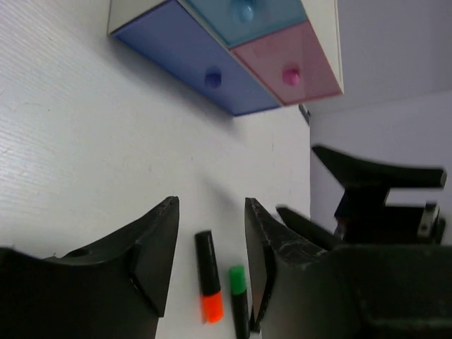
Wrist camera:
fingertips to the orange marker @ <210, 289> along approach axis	1.6 centimeters
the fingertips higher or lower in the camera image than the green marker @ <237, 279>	higher
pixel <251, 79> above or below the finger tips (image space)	above
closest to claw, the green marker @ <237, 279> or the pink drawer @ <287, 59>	the pink drawer
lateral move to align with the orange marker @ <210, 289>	0.6 centimeters left
